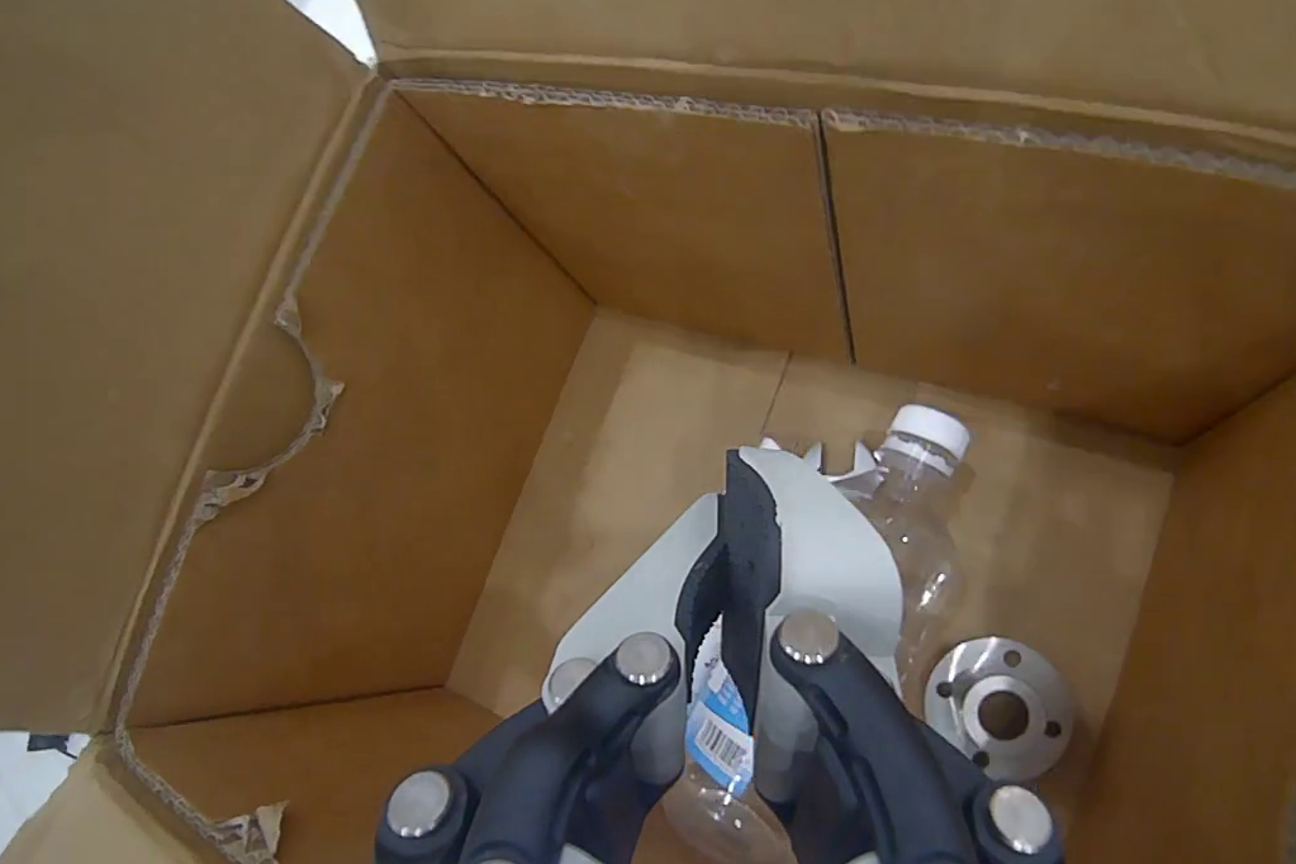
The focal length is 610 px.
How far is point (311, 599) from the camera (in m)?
0.226
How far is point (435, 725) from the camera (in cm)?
26.1
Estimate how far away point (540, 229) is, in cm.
26.4
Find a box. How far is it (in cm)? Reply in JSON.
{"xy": [1181, 174], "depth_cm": 11.9}
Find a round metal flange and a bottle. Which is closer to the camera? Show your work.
Round metal flange: pixel (995, 699), depth: about 23.6 cm
Bottle: pixel (905, 494), depth: about 27.1 cm
Depths: 23.6 < 27.1
Answer: round metal flange
